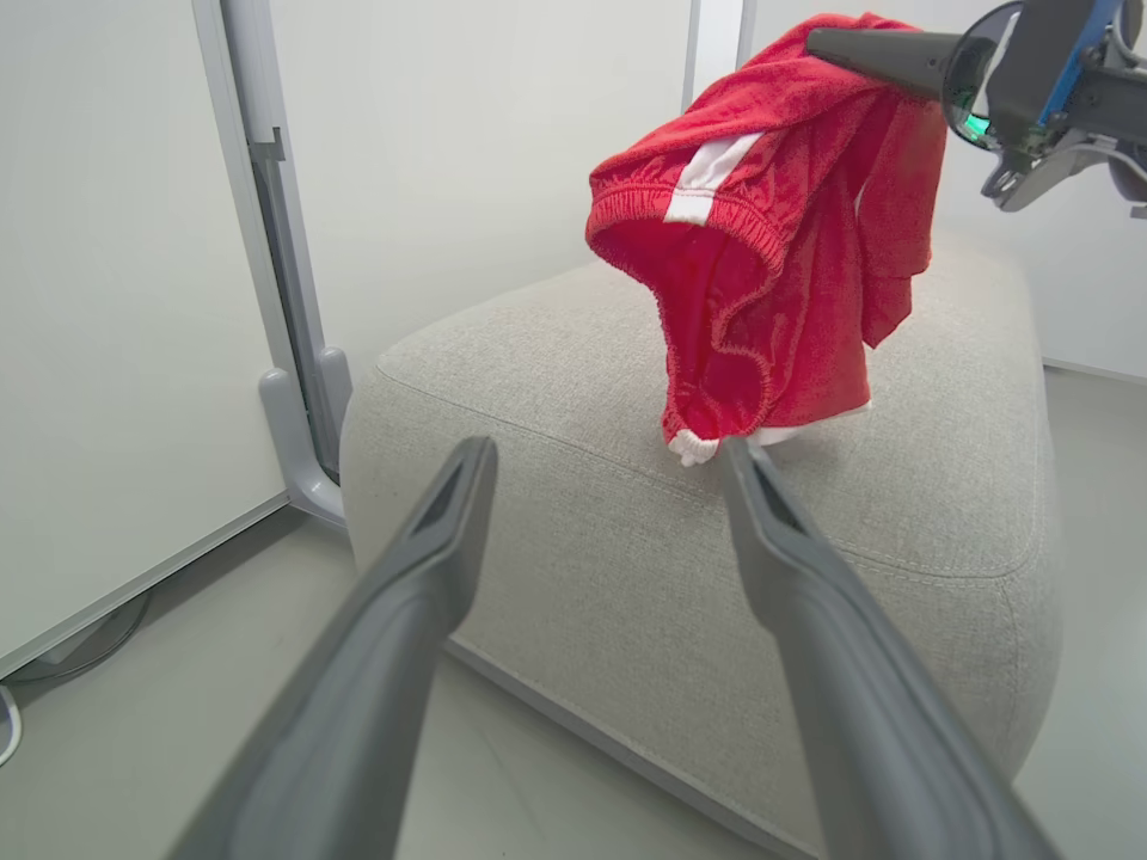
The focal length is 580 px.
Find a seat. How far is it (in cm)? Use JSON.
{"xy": [602, 563], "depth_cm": 37.6}
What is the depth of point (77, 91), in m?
0.46
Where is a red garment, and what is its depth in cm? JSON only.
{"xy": [771, 276], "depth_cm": 26.6}
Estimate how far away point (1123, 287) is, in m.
1.22
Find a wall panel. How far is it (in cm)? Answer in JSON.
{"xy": [41, 357], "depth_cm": 48.4}
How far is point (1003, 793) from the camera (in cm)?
5.0
